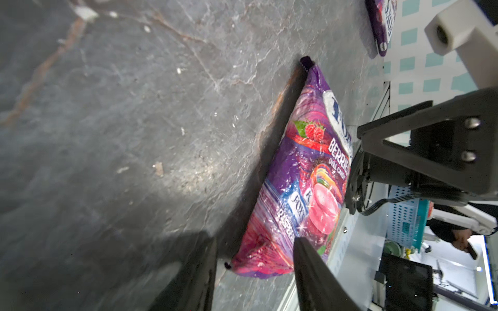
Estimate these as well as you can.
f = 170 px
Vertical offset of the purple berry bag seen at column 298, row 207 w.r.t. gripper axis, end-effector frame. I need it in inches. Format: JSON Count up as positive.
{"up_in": 0.2}
